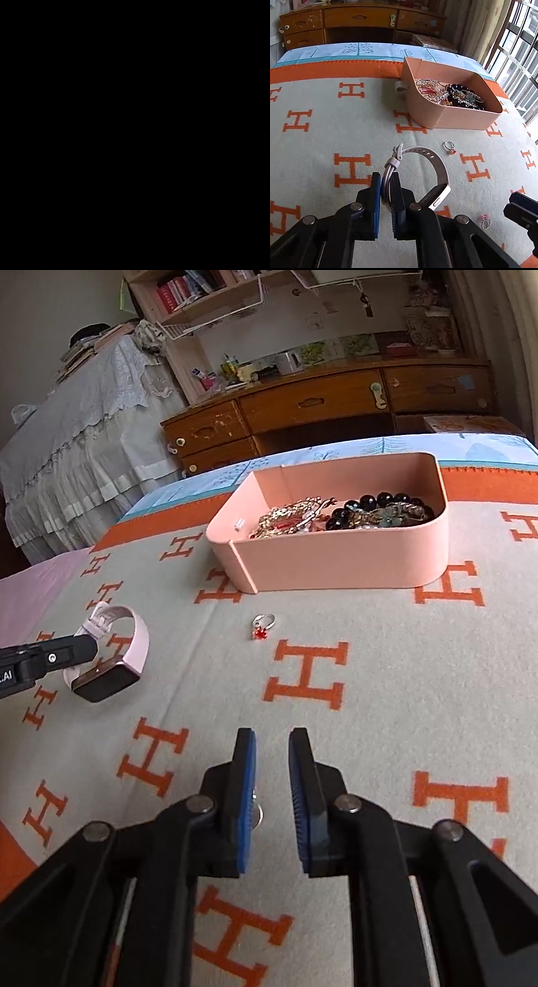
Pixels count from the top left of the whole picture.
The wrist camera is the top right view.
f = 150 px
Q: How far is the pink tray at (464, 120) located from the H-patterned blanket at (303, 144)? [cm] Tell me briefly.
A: 23.7 centimetres
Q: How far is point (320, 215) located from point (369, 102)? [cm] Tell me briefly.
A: 17.9 centimetres
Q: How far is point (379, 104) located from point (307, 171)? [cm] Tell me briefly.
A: 14.7 centimetres
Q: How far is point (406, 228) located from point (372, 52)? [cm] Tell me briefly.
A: 39.8 centimetres
